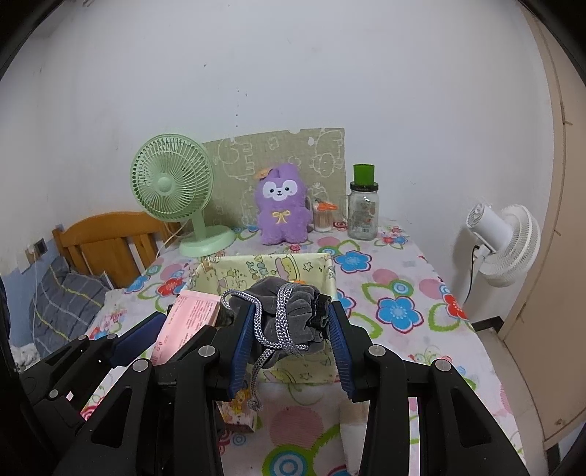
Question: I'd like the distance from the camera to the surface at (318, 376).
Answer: 22.6 centimeters or so.

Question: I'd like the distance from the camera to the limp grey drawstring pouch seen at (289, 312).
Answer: 11.3 centimeters or so.

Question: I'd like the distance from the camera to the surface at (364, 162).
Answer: 59.9 centimeters or so.

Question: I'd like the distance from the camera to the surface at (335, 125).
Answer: 55.5 centimeters or so.

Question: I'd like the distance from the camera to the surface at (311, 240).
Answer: 58.3 centimeters or so.

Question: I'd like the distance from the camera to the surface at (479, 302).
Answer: 83.3 centimeters or so.

